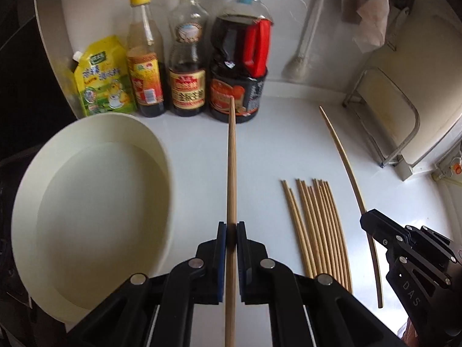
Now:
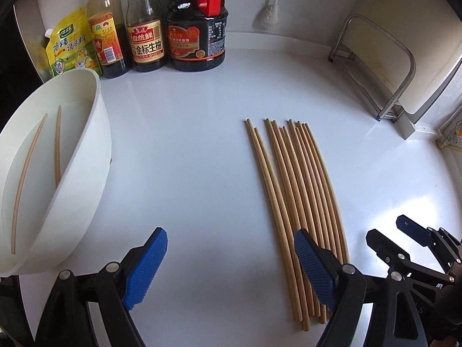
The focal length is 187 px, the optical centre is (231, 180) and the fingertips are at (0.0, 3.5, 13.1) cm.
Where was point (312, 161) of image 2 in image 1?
[330, 215]
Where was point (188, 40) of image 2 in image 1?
[232, 97]
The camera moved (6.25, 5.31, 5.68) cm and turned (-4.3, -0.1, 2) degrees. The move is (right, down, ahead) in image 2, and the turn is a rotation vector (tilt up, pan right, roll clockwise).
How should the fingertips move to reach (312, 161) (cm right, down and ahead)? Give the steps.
Match in image 1: (330, 215)
Lens distortion: too large to triangulate
Depth ≈ 21.0 cm
Right of the camera ≈ 9.8 cm
Down from the camera ≈ -2.3 cm
From the fingertips = (right, down, depth) - fingertips = (9.8, -2.3, 21.0) - (0.0, 3.5, 13.1) = (9.8, -5.8, 7.9) cm
Is that point where the fingertips would close? no
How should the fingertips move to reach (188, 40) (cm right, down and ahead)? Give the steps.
Match in image 1: (232, 97)
Lens distortion: too large to triangulate
Depth ≈ 21.8 cm
Right of the camera ≈ -6.4 cm
Down from the camera ≈ -21.1 cm
From the fingertips = (right, down, depth) - fingertips = (-6.4, -21.1, 21.8) - (0.0, 3.5, 13.1) = (-6.4, -24.6, 8.7) cm
Is that point where the fingertips would close? no
